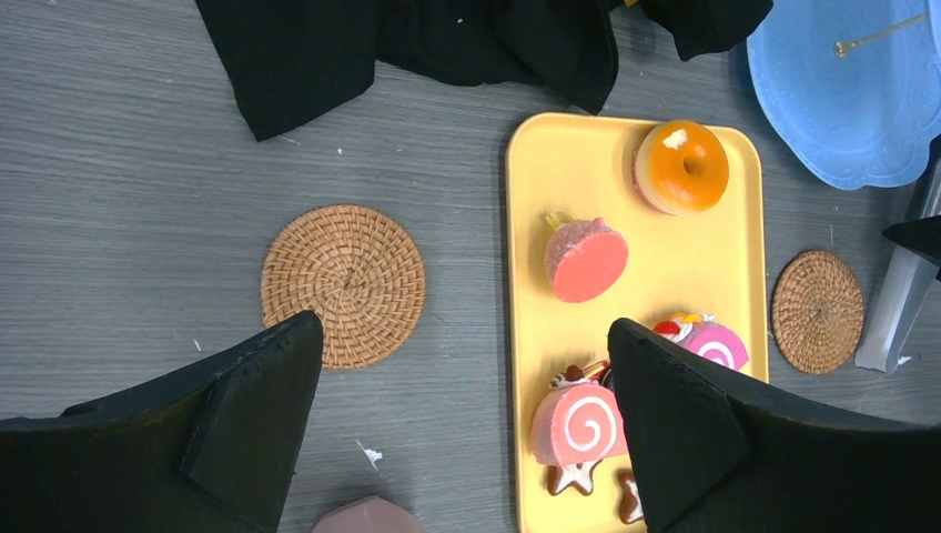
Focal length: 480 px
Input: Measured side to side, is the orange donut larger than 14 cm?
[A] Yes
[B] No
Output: [B]
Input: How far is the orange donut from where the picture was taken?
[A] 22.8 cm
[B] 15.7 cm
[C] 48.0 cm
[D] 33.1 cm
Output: [D]
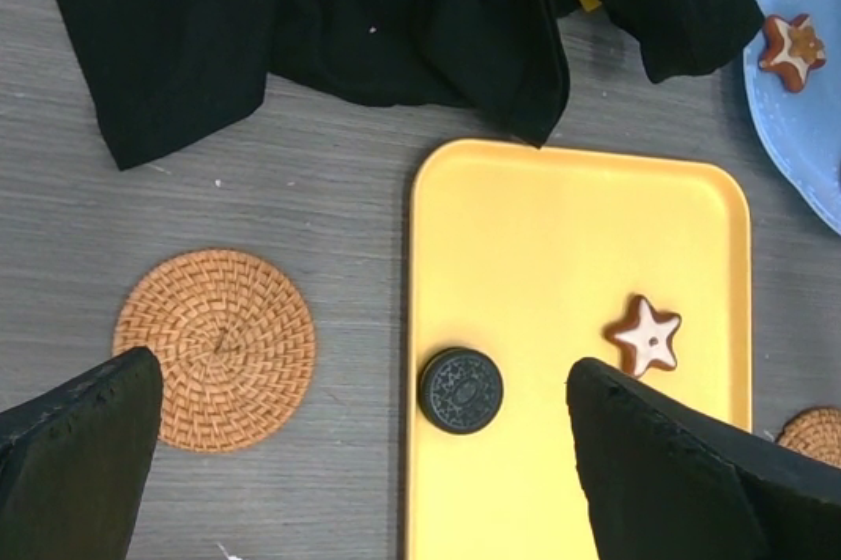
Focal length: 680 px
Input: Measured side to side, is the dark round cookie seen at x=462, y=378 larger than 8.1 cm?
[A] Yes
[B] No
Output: [B]
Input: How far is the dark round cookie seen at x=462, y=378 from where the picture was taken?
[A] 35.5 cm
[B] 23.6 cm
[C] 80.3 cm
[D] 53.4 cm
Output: [A]
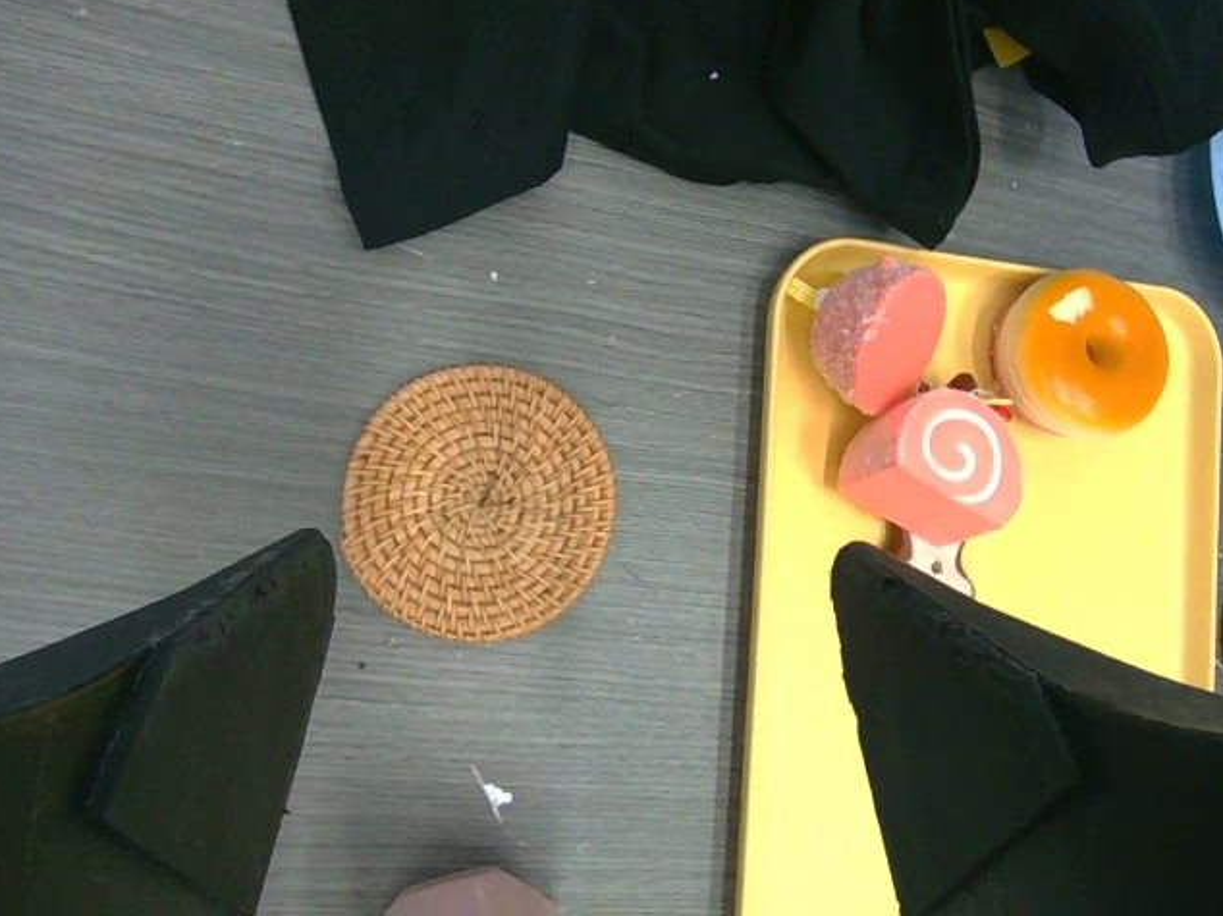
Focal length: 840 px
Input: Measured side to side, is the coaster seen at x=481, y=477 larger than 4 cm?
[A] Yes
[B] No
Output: [A]
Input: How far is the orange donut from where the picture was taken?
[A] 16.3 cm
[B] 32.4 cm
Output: [B]
